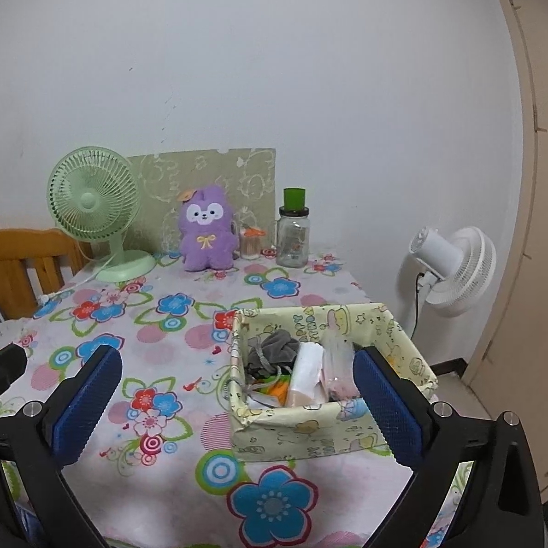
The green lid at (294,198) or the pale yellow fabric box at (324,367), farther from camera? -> The green lid
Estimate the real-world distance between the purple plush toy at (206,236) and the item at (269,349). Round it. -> 0.42 metres
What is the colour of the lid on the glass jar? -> Green
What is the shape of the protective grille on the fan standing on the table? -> The grille of the fan is round.
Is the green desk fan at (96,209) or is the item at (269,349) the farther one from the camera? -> The green desk fan
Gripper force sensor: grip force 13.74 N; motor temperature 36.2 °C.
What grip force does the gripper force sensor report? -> The reported grip force is 13.74 N.
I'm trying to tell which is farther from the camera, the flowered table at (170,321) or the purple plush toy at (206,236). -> The purple plush toy
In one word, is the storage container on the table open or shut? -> Open
